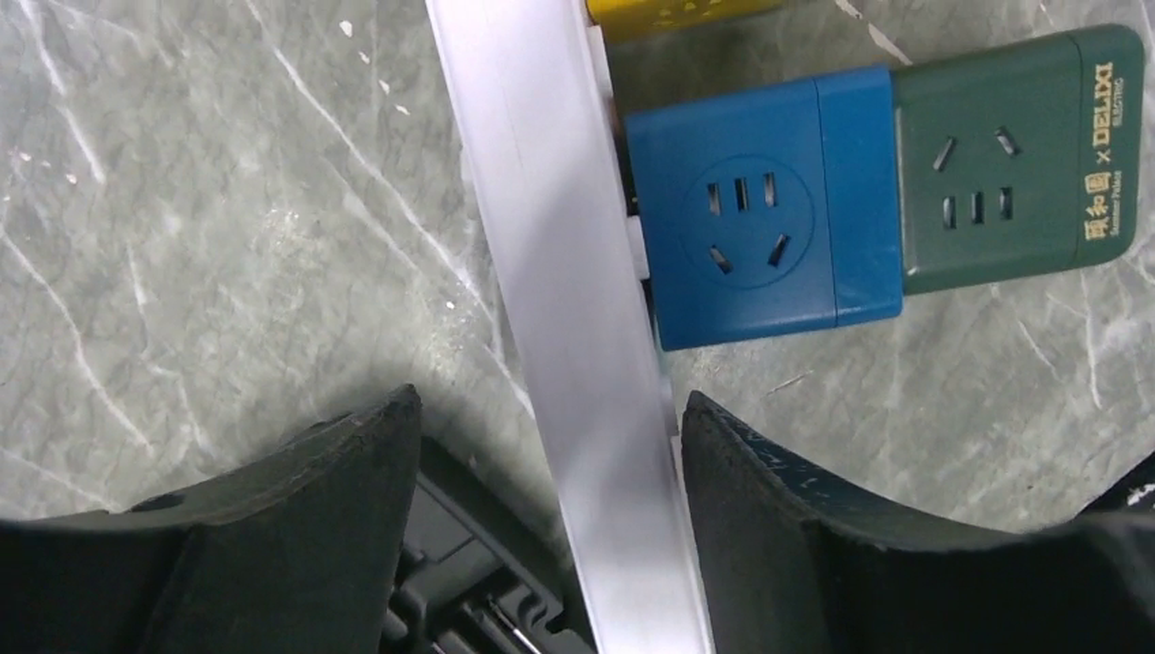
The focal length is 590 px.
The blue plug cube width?
5.7cm.
The blue plug cube is how far from the camera?
13.4cm.
